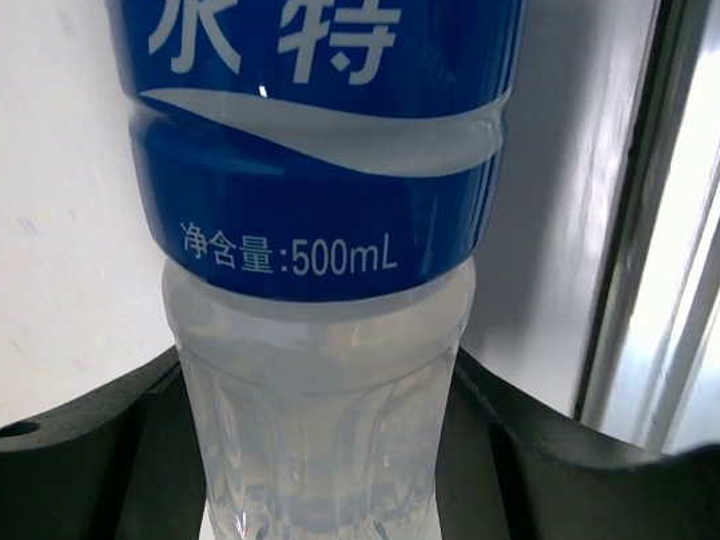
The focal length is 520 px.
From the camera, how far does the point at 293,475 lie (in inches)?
3.59

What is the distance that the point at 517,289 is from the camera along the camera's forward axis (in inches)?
5.45

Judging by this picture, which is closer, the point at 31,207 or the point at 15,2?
the point at 15,2

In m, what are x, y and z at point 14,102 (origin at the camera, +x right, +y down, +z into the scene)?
(-0.101, -0.049, 0.149)

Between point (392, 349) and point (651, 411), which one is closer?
point (392, 349)

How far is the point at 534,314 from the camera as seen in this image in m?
0.14

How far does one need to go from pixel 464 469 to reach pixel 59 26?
0.472 feet

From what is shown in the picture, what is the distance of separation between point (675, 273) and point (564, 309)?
0.088ft

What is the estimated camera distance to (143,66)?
2.35 inches

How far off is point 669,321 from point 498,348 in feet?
0.14

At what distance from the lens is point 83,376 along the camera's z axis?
8.31 inches

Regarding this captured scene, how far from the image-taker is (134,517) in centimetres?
8.1

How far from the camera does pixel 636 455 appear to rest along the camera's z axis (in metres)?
0.07

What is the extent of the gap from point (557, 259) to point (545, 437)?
2.64 inches

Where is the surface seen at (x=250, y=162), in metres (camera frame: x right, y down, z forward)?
(-0.013, -0.012, 0.061)

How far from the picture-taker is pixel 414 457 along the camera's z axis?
99mm

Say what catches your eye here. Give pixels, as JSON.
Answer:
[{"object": "clear ribbed plastic bottle", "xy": [323, 459]}, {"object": "blue-labelled water bottle", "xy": [317, 151]}]

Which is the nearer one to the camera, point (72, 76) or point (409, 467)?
point (409, 467)
